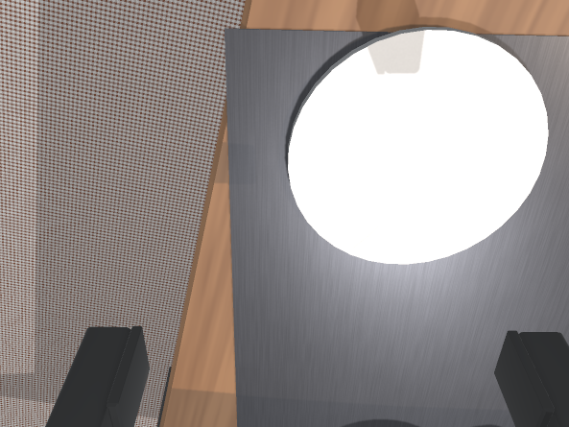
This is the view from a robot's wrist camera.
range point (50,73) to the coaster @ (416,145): 109.0 cm
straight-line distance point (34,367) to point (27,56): 91.4 cm
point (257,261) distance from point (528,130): 11.1 cm
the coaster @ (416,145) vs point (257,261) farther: point (257,261)
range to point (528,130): 18.9 cm
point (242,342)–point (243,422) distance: 5.6 cm
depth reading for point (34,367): 156.3 cm
